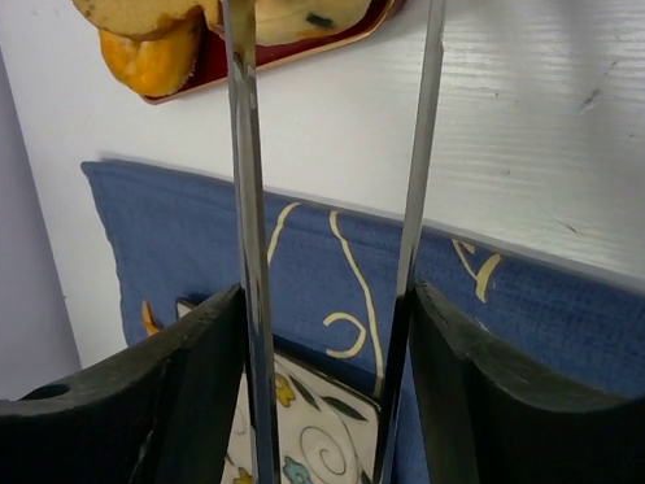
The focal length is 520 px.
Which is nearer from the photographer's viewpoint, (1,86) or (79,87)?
(79,87)

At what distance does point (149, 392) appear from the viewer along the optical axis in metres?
0.08

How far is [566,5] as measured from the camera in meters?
0.17

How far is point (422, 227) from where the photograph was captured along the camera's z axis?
9.32 inches

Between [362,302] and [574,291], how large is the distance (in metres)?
0.12

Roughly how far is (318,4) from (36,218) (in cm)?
62.4

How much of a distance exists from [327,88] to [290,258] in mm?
107

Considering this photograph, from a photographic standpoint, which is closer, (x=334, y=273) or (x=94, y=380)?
(x=94, y=380)

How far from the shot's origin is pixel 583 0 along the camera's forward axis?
162 mm

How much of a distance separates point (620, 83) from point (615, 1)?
0.03 meters

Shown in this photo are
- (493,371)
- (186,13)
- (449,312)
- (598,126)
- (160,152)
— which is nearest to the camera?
(493,371)

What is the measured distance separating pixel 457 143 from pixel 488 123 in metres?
0.02

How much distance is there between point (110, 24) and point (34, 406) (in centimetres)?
25.6

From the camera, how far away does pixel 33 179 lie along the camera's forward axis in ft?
2.17

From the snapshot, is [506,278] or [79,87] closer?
[506,278]

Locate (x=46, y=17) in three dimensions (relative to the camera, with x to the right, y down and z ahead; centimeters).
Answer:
(-25.4, -20.7, 47.1)

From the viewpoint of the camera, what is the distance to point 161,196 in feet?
1.31

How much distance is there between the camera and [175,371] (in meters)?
0.09

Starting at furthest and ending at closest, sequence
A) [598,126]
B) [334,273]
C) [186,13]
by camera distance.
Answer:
[334,273] → [186,13] → [598,126]

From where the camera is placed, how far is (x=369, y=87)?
0.23m

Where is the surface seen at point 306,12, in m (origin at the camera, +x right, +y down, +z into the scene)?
(-0.005, -0.082, 0.180)

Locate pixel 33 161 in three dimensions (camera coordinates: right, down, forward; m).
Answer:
(-0.347, -0.097, 0.624)

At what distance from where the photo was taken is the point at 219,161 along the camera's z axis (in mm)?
341
